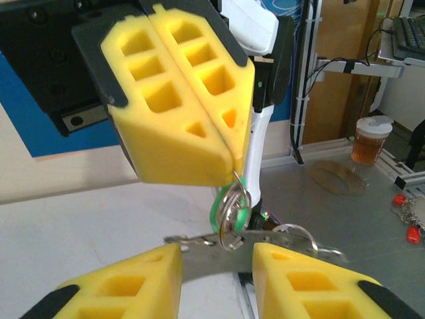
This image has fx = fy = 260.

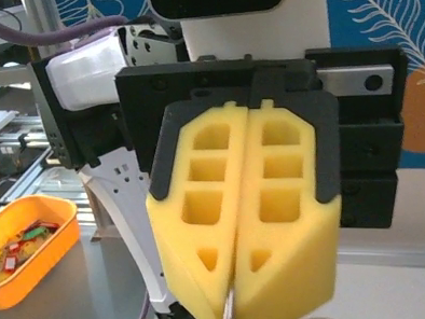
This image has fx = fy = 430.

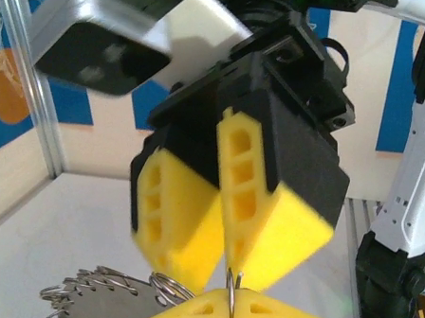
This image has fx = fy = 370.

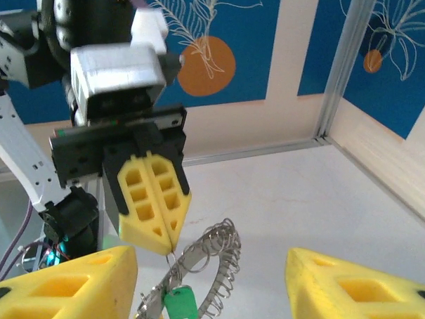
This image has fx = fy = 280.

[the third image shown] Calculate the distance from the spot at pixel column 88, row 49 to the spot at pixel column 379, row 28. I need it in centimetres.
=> About 66.0 cm.
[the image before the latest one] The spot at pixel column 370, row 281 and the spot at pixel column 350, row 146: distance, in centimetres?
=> About 33.6 cm.
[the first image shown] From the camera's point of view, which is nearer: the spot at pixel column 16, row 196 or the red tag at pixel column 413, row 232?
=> The red tag at pixel column 413, row 232.
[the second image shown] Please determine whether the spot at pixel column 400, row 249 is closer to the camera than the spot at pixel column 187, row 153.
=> No.
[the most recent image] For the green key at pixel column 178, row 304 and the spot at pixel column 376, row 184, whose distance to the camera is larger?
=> The spot at pixel column 376, row 184.
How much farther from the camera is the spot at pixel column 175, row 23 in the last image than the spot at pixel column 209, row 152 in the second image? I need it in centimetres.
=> 52.6 cm.
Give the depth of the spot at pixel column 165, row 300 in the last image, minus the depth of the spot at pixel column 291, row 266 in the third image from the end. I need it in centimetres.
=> 8.3 cm.
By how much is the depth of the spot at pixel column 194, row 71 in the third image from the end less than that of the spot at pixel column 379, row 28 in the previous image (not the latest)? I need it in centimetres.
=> 51.8 cm.
